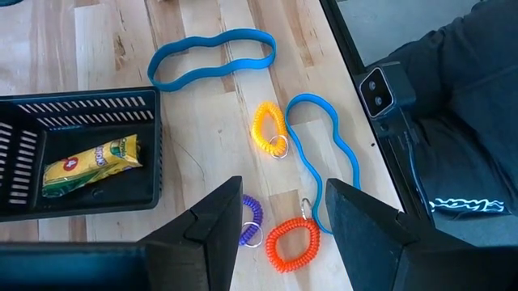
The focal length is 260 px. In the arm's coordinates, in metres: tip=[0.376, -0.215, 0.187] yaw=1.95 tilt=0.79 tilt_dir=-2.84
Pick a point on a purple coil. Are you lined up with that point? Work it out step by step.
Purple coil: pixel (251, 202)
Spot straight below the gripper: (259, 237)
Error right in the image ≈ -0.008 m
Error up in the image ≈ 0.033 m
Image right, in the arm's axes = (cos(yaw), sin(yaw)) = (cos(1.95), sin(1.95)) = (-0.370, 0.929)
Image up, in the arm's axes = (-sin(yaw), cos(yaw)) = (-0.929, -0.370)
Move = error right × image right + error up × image up = -0.008 × (-0.370, 0.929) + 0.033 × (-0.929, -0.370) = (-0.028, -0.020) m
Target = tip + move = (0.376, -0.215) + (-0.028, -0.020) = (0.348, -0.235) m
Distance to move = √((-0.028)² + (-0.020)²) = 0.034 m
Lined up (within 0.02 m)? 0.034 ≥ 0.02, so no
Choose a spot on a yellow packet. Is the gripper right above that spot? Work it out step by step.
Yellow packet: pixel (112, 158)
Spot straight below the gripper: (259, 237)
Error right in the image ≈ -0.142 m
Error up in the image ≈ 0.067 m
Image right, in the arm's axes = (cos(yaw), sin(yaw)) = (cos(1.95), sin(1.95)) = (-0.370, 0.929)
Image up, in the arm's axes = (-sin(yaw), cos(yaw)) = (-0.929, -0.370)
Move = error right × image right + error up × image up = -0.142 × (-0.370, 0.929) + 0.067 × (-0.929, -0.370) = (-0.010, -0.157) m
Target = tip + move = (0.376, -0.215) + (-0.010, -0.157) = (0.366, -0.372) m
Distance to move = √((-0.010)² + (-0.157)²) = 0.157 m
Lined up (within 0.02 m)? 0.157 ≥ 0.02, so no
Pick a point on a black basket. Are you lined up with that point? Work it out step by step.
Black basket: pixel (54, 124)
Spot straight below the gripper: (259, 237)
Error right in the image ≈ -0.217 m
Error up in the image ≈ 0.109 m
Image right, in the arm's axes = (cos(yaw), sin(yaw)) = (cos(1.95), sin(1.95)) = (-0.370, 0.929)
Image up, in the arm's axes = (-sin(yaw), cos(yaw)) = (-0.929, -0.370)
Move = error right × image right + error up × image up = -0.217 × (-0.370, 0.929) + 0.109 × (-0.929, -0.370) = (-0.021, -0.242) m
Target = tip + move = (0.376, -0.215) + (-0.021, -0.242) = (0.355, -0.457) m
Distance to move = √((-0.021)² + (-0.242)²) = 0.243 m
Lined up (within 0.02 m)? 0.243 ≥ 0.02, so no
